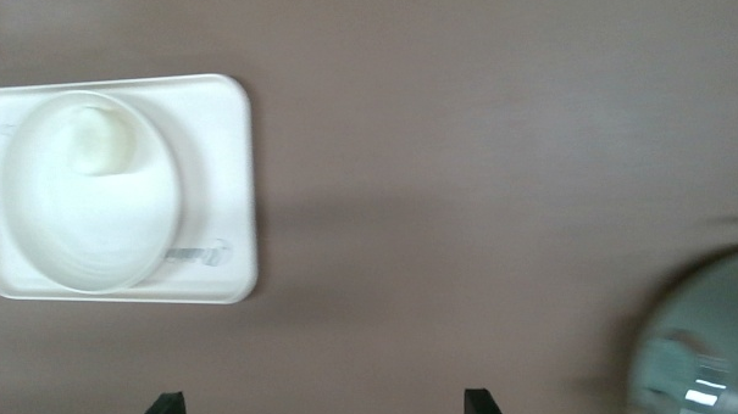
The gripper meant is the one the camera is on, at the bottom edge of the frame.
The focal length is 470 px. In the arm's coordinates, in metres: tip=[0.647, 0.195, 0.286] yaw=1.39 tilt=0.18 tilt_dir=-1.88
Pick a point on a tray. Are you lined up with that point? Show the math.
Tray: pixel (227, 196)
Where the gripper would land: (394, 263)
Error right in the image ≈ -0.160 m
Error up in the image ≈ 0.063 m
Image right, in the arm's axes = (cos(yaw), sin(yaw)) = (cos(1.39), sin(1.39)) = (0.180, 0.984)
Image up, in the arm's axes = (-sin(yaw), cos(yaw)) = (-0.984, 0.180)
Move = error right · image right + error up · image up = -0.160 · (0.180, 0.984) + 0.063 · (-0.984, 0.180) = (-0.091, -0.146) m
Target = tip + move = (0.647, 0.195) + (-0.091, -0.146) = (0.556, 0.049) m
Distance to move = √((-0.091)² + (-0.146)²) = 0.172 m
Lined up (within 0.02 m)? 0.172 ≥ 0.02, so no
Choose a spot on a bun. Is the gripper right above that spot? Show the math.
Bun: pixel (89, 144)
Where the gripper would land: (394, 263)
Error right in the image ≈ -0.285 m
Error up in the image ≈ 0.115 m
Image right, in the arm's axes = (cos(yaw), sin(yaw)) = (cos(1.39), sin(1.39)) = (0.180, 0.984)
Image up, in the arm's axes = (-sin(yaw), cos(yaw)) = (-0.984, 0.180)
Move = error right · image right + error up · image up = -0.285 · (0.180, 0.984) + 0.115 · (-0.984, 0.180) = (-0.164, -0.260) m
Target = tip + move = (0.647, 0.195) + (-0.164, -0.260) = (0.483, -0.065) m
Distance to move = √((-0.164)² + (-0.260)²) = 0.307 m
Lined up (within 0.02 m)? 0.307 ≥ 0.02, so no
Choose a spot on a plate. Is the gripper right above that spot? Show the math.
Plate: pixel (87, 206)
Where the gripper would land: (394, 263)
Error right in the image ≈ -0.314 m
Error up in the image ≈ 0.054 m
Image right, in the arm's axes = (cos(yaw), sin(yaw)) = (cos(1.39), sin(1.39)) = (0.180, 0.984)
Image up, in the arm's axes = (-sin(yaw), cos(yaw)) = (-0.984, 0.180)
Move = error right · image right + error up · image up = -0.314 · (0.180, 0.984) + 0.054 · (-0.984, 0.180) = (-0.110, -0.299) m
Target = tip + move = (0.647, 0.195) + (-0.110, -0.299) = (0.537, -0.104) m
Distance to move = √((-0.110)² + (-0.299)²) = 0.319 m
Lined up (within 0.02 m)? 0.319 ≥ 0.02, so no
